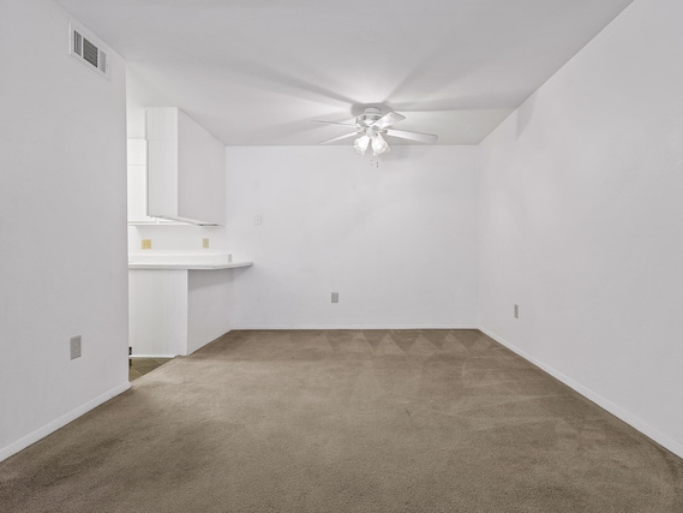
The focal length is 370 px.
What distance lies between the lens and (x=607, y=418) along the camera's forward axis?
1.95m

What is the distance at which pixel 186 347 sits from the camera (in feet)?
11.2

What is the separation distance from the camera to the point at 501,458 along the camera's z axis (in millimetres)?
1584

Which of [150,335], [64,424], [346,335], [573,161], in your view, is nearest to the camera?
[64,424]

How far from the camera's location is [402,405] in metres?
2.19

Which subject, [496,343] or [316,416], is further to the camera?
[496,343]

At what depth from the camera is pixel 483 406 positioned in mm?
2147

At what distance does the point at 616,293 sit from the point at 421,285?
2558 mm

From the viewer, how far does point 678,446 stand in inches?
61.9

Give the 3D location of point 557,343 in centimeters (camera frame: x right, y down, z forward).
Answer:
(158, 63, 261)

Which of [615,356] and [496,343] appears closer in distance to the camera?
[615,356]

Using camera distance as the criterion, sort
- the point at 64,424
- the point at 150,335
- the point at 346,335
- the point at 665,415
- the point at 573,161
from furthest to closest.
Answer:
the point at 346,335, the point at 150,335, the point at 573,161, the point at 64,424, the point at 665,415

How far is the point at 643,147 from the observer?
1.79 metres

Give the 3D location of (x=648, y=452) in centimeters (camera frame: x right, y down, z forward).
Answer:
(140, 89, 161)

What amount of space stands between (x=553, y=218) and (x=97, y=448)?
3.09 meters

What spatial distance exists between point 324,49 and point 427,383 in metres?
2.36

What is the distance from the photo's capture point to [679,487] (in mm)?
1360

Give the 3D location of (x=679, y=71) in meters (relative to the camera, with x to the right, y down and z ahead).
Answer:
(1.52, -0.83, 1.58)

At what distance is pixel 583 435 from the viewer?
1.77 metres

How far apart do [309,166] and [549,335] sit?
3.19 meters

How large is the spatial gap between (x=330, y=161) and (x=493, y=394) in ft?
10.5

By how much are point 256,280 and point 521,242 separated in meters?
3.02

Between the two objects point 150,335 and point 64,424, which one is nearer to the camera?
point 64,424
